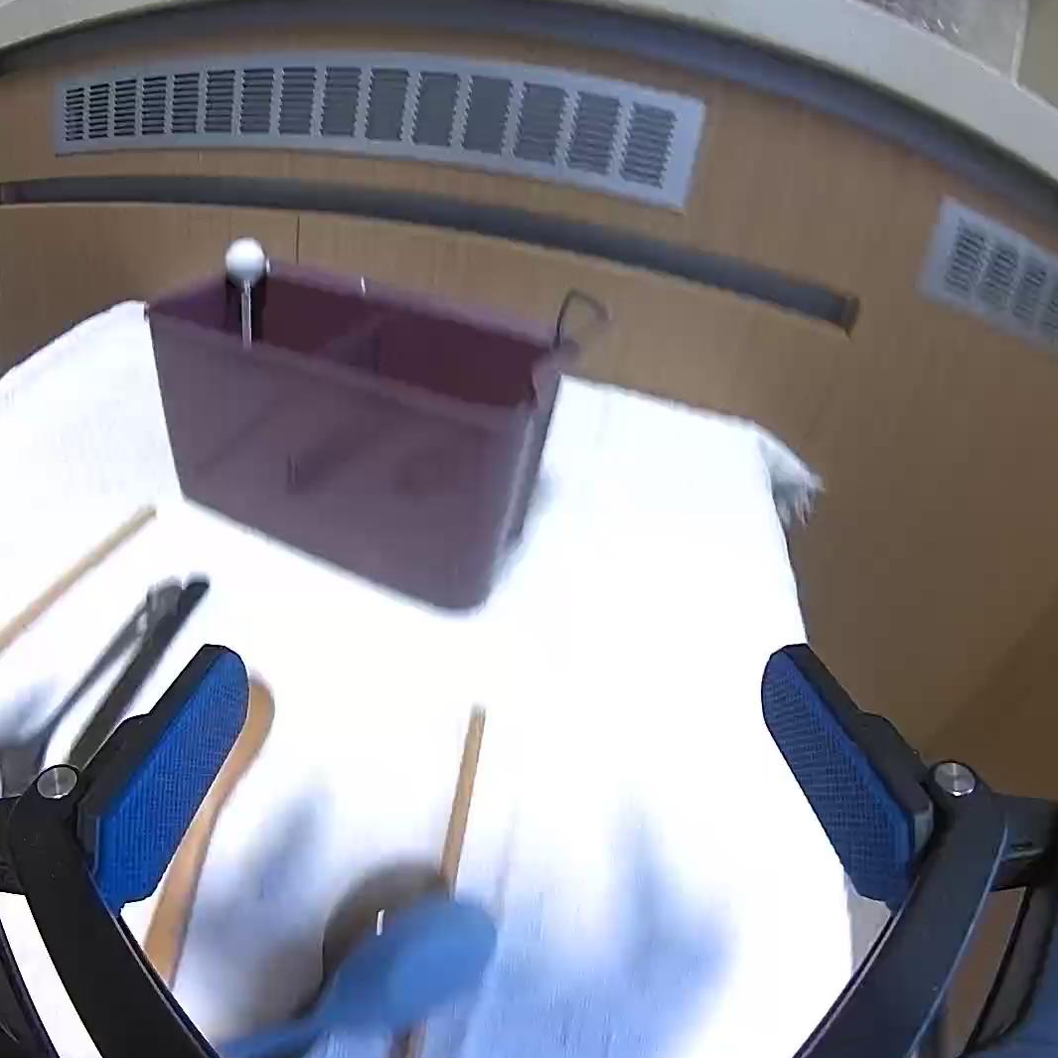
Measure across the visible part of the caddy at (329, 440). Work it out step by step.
Actual size: about 12.8 cm
Opposite edges: (300, 551), (369, 291)
Apparent size = sqrt((369 - 300)^2 + (551 - 291)^2) = 269 px
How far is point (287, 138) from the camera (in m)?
0.404
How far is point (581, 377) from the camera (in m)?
0.472
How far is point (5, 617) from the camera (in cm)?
20.7
